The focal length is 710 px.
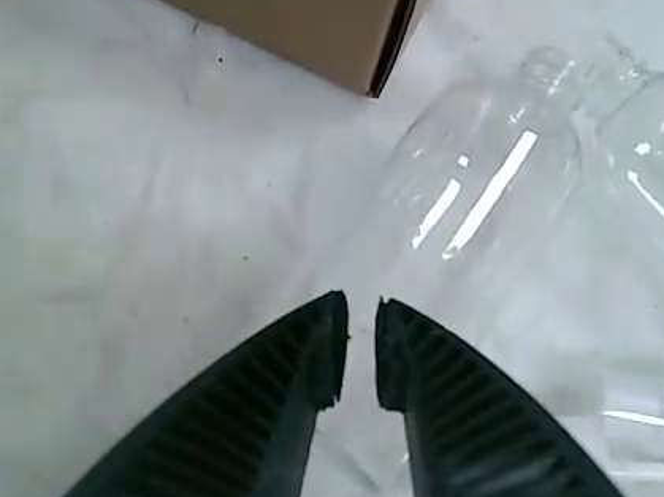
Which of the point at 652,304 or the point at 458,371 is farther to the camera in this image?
the point at 652,304

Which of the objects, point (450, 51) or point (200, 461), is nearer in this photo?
point (200, 461)

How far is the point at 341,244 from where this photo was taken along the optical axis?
18.5 cm

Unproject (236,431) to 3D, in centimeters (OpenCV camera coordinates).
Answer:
(-1.3, 2.5, 10.1)

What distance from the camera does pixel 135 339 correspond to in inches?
6.71

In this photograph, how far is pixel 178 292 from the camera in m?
0.175

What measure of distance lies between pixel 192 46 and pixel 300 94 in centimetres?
3.2

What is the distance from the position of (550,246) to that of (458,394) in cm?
9.7

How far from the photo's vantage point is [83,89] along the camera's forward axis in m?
0.192

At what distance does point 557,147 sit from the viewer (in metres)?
0.206

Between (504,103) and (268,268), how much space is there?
0.087m

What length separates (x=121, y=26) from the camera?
20.0cm

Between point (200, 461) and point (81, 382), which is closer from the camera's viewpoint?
point (200, 461)

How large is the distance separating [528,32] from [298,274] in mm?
110

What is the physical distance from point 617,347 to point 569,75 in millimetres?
87

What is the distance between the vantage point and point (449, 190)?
19.5cm

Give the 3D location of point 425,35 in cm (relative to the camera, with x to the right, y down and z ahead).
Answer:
(2.8, -6.4, 21.3)

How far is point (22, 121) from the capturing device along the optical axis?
18.6 cm

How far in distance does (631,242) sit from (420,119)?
70 mm

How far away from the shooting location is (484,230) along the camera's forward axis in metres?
0.192

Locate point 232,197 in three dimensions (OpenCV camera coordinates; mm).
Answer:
(-25, -13, 186)
